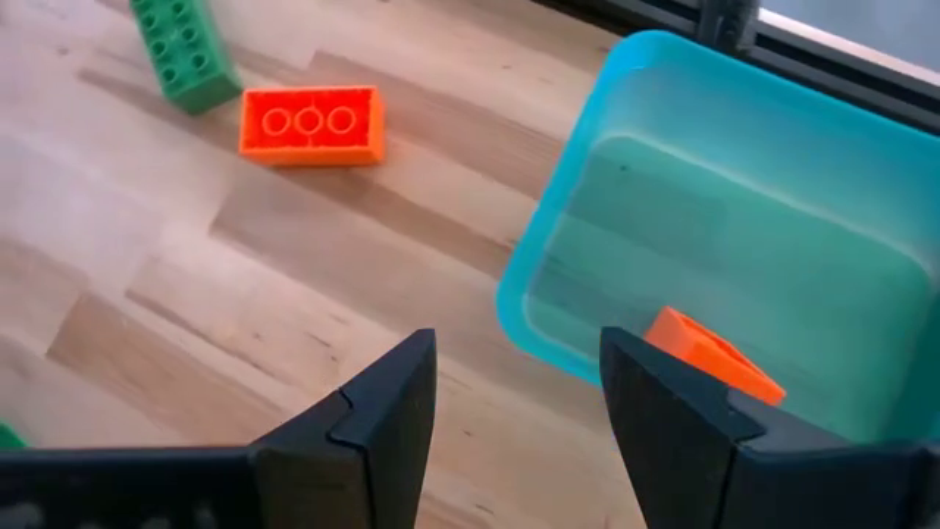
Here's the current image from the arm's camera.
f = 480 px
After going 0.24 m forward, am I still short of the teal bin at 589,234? nope
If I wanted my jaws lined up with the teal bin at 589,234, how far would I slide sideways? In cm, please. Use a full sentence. The off-center distance of the teal bin at 589,234 from the gripper centerline is 4.3 cm right.
